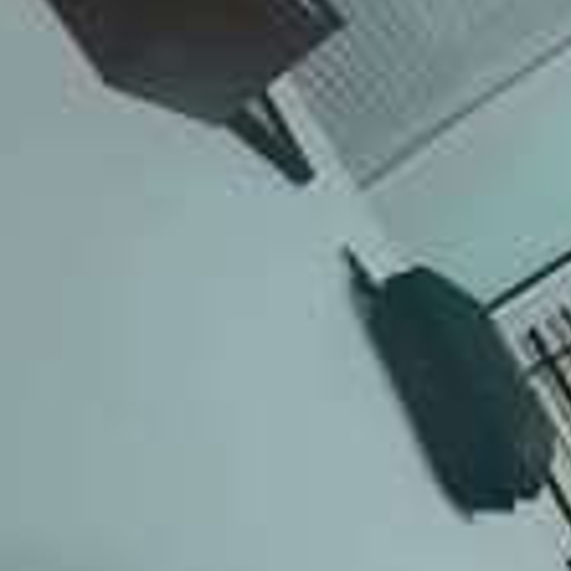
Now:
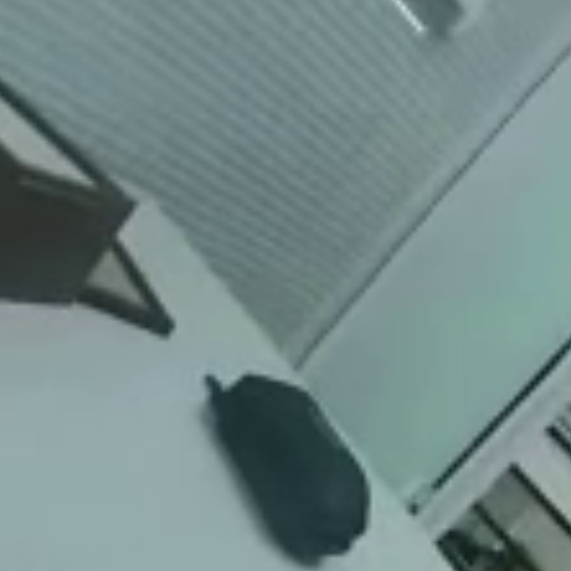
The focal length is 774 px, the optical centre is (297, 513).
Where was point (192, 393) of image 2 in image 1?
[336, 268]
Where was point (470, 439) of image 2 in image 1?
hidden
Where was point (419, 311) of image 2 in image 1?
[447, 185]
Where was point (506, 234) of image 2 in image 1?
[557, 128]
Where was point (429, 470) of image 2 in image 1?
hidden
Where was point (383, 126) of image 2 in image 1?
out of view
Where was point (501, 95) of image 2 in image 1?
out of view
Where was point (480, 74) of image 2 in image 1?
out of view
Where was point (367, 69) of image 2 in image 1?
out of view
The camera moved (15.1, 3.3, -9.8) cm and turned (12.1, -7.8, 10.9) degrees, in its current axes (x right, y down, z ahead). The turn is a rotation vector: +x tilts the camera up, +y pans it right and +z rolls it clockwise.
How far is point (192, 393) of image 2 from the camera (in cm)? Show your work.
Match in image 1: (336, 268)
Lens distortion: too large to triangulate
Depth by eye ~ 59.5 cm
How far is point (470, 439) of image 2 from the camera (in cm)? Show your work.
Match in image 1: hidden, so can't triangulate
Depth by eye ~ 232.1 cm
